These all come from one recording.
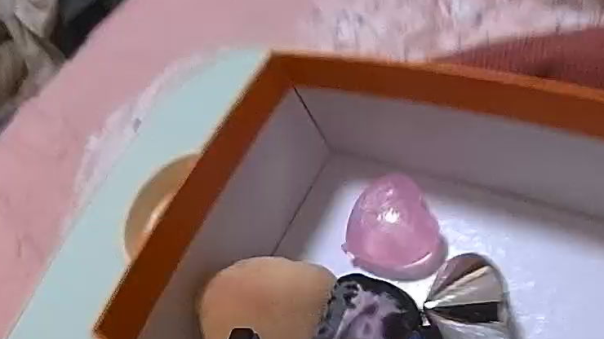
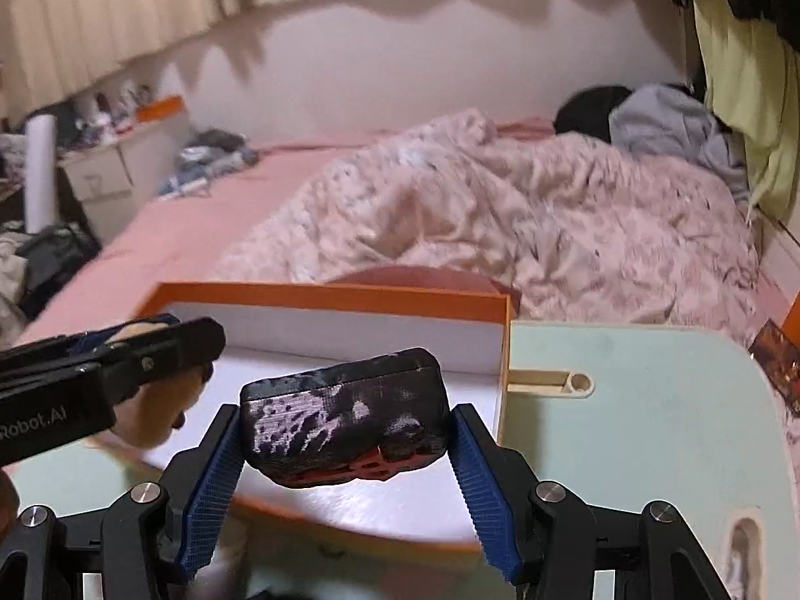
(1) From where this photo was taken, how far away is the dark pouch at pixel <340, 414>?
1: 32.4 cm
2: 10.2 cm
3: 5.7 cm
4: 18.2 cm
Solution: 2
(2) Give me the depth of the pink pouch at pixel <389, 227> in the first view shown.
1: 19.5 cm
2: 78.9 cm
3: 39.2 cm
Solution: 1
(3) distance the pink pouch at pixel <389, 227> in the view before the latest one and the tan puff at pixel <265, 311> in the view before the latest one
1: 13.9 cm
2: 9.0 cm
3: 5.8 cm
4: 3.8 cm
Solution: 3
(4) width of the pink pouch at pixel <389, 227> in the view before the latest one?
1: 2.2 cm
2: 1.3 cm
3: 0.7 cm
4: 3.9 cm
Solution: 4
